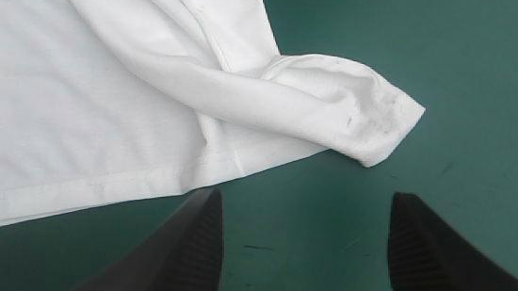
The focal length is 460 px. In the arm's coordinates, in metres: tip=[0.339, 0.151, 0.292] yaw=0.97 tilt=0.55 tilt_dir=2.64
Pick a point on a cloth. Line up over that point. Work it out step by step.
Cloth: at (149, 84)
Spot straight below the gripper: (317, 202)
Offset right in the image: about -0.124 m
Offset up in the image: about 0.082 m
Image right, in the arm's axes = (cos(yaw), sin(yaw)) = (cos(0.97), sin(0.97)) = (0.565, 0.825)
Image up, in the arm's axes = (-sin(yaw), cos(yaw)) = (-0.825, 0.565)
Move = offset right * image right + offset up * image up = -0.124 * (0.565, 0.825) + 0.082 * (-0.825, 0.565) = (-0.138, -0.056) m
New position = tip + move = (0.339, 0.151) + (-0.138, -0.056) = (0.201, 0.095) m
Length of the move = sqrt((-0.138)^2 + (-0.056)^2) = 0.149 m
Already lined up (within 0.02 m)? 0.149 >= 0.02, so no
